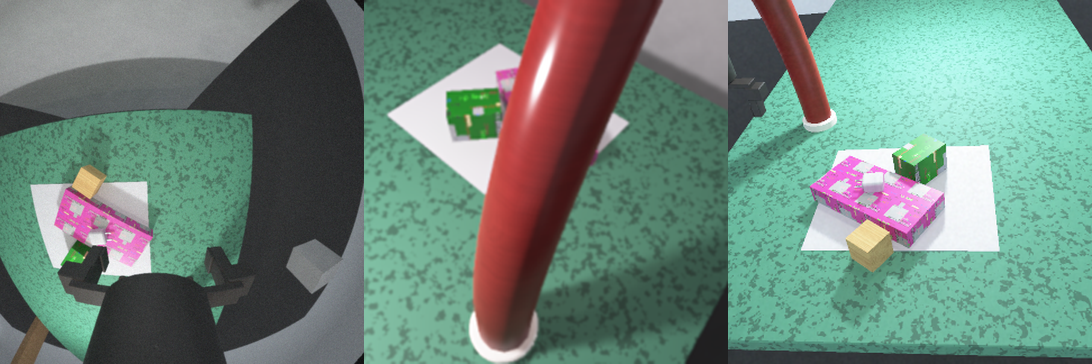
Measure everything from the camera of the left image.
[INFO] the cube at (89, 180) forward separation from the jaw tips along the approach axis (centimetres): 23.3
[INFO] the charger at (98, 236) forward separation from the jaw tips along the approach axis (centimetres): 22.2
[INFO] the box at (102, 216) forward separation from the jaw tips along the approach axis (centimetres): 24.7
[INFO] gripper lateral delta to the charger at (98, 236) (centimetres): 14.2 to the left
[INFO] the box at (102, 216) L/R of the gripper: left
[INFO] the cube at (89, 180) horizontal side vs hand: left
